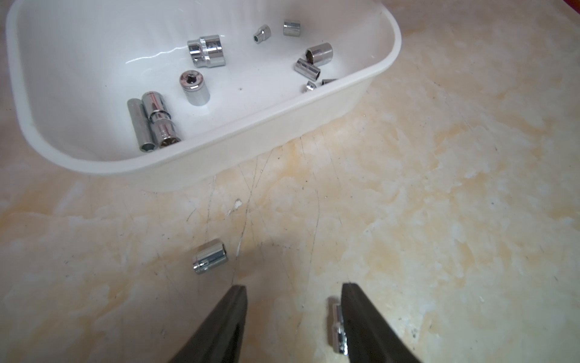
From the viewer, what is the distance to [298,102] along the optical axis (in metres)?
0.12

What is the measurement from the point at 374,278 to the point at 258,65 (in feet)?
0.71

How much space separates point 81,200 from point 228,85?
14.6 cm

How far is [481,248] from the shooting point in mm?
173

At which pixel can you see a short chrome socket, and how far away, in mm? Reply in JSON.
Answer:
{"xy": [209, 256], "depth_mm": 136}

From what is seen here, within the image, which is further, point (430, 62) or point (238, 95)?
point (430, 62)

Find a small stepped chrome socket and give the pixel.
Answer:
(338, 328)

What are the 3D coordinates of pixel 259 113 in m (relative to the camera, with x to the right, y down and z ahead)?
(-0.019, -0.035, 0.116)

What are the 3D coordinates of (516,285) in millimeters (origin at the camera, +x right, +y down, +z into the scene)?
(182, 81, 165)

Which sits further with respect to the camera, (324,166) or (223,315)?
(324,166)

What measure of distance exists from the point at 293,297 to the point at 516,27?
479 mm

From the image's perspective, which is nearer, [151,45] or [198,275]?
[198,275]

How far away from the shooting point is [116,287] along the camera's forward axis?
134mm

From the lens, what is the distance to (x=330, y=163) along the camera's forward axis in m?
0.19

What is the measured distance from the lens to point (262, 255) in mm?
151

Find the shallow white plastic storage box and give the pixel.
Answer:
(282, 135)

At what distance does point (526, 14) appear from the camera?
0.33 metres

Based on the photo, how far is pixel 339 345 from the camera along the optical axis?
0.13 metres

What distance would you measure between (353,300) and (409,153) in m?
0.17

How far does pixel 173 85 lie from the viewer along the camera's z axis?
0.633 ft
